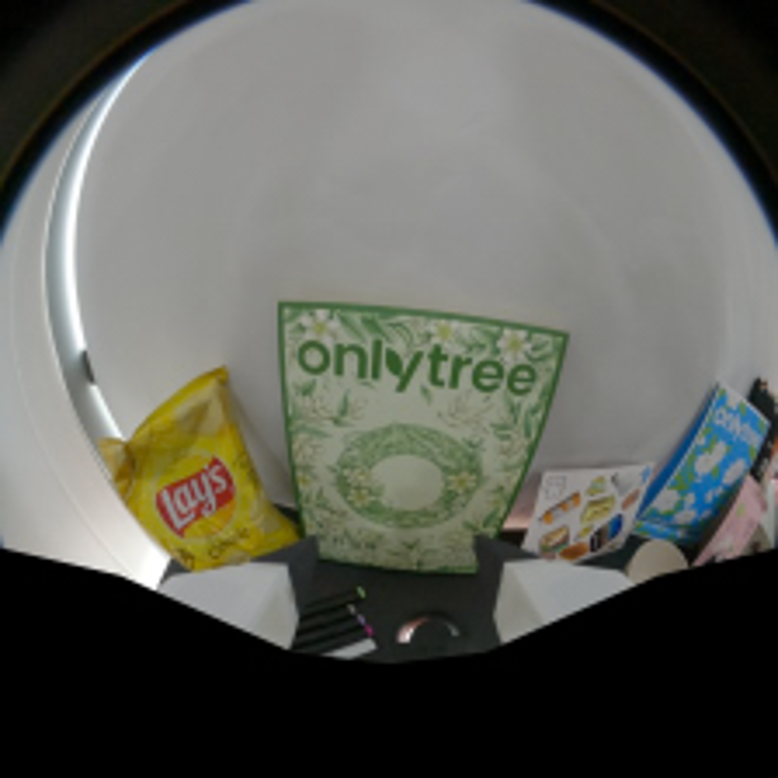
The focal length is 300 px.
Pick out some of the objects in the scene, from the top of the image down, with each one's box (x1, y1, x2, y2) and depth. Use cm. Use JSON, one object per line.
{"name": "green onlytree bag", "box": [278, 302, 566, 573], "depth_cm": 22.8}
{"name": "yellow chip bag", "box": [97, 368, 302, 570], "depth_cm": 21.9}

